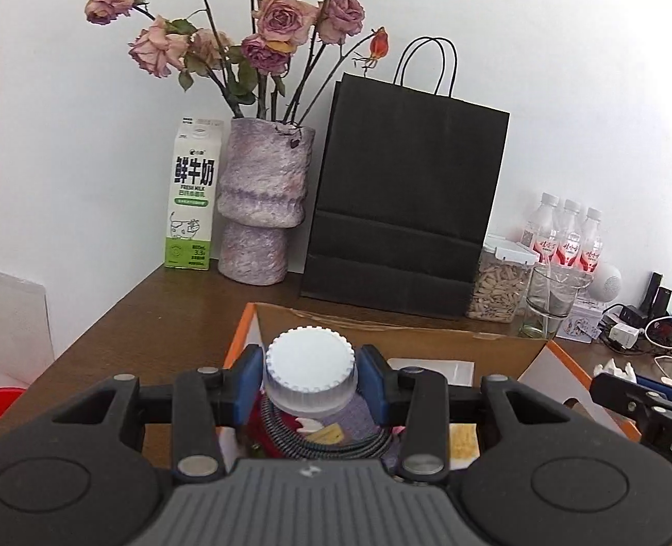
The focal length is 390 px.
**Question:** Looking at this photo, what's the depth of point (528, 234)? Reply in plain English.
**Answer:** In this image, the depth of point (528, 234) is roughly 633mm.

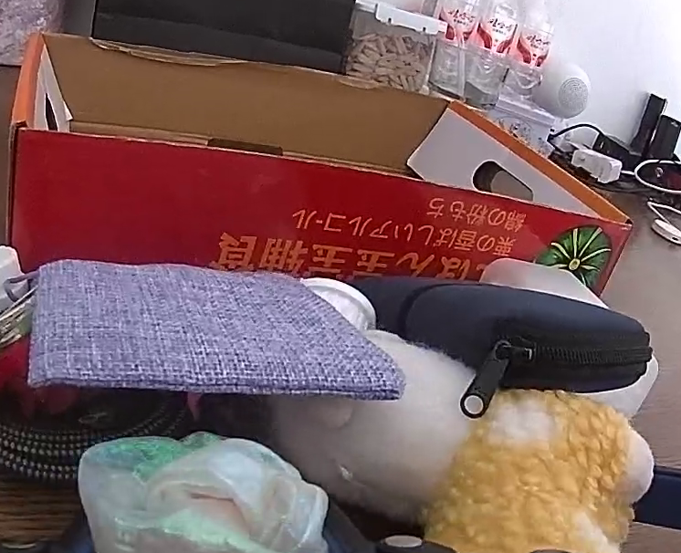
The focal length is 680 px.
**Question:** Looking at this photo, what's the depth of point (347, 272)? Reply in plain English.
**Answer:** In this image, the depth of point (347, 272) is roughly 319mm.

